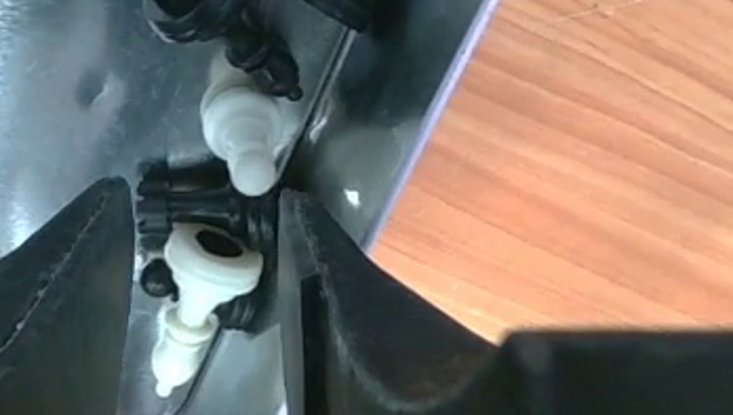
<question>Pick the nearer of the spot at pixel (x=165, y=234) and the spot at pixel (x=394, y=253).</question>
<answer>It's the spot at pixel (x=165, y=234).</answer>
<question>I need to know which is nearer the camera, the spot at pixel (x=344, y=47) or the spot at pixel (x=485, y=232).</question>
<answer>That's the spot at pixel (x=344, y=47).</answer>
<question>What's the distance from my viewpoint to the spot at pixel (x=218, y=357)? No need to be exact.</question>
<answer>8 inches from the camera.</answer>
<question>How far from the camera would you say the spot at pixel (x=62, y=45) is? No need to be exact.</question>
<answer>Maybe 6 inches.</answer>
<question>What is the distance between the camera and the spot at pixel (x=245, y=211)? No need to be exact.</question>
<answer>Roughly 7 inches from the viewpoint.</answer>
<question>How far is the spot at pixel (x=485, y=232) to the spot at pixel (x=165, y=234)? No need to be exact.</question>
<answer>Straight line: 3 inches.</answer>
